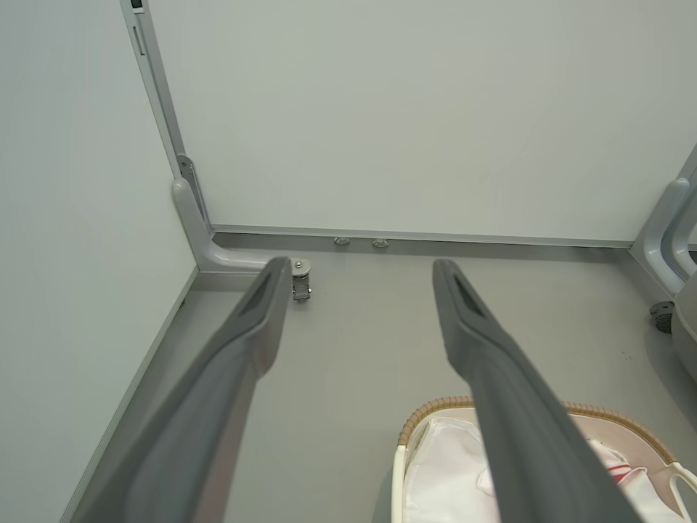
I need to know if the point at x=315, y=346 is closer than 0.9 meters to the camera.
Yes.
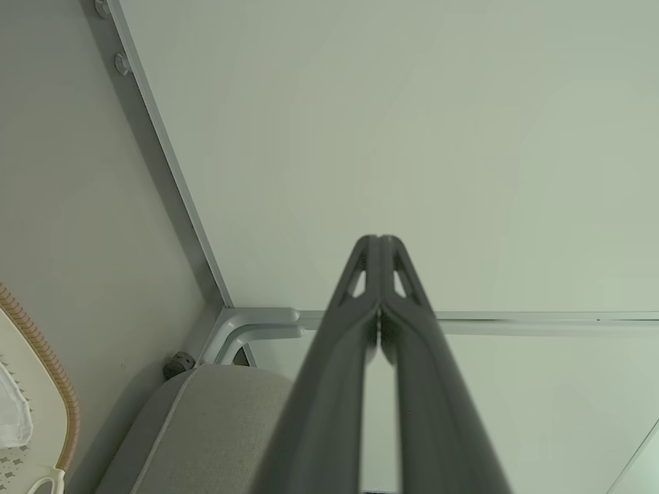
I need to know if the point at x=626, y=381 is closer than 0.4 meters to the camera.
No.
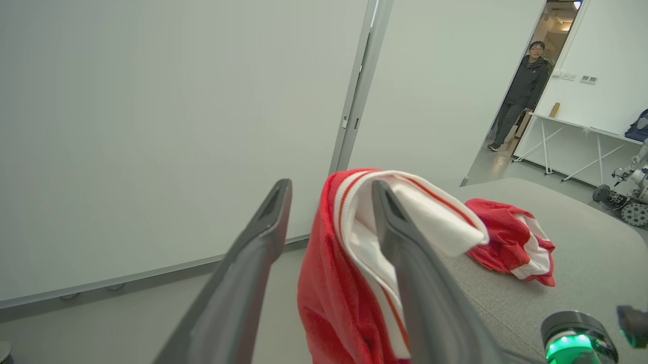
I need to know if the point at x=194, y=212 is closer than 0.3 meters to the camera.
No.
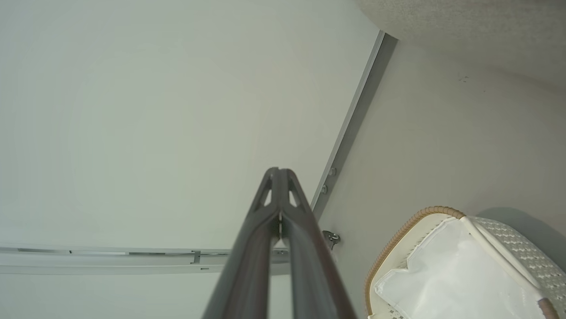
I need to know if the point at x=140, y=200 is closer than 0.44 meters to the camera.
No.
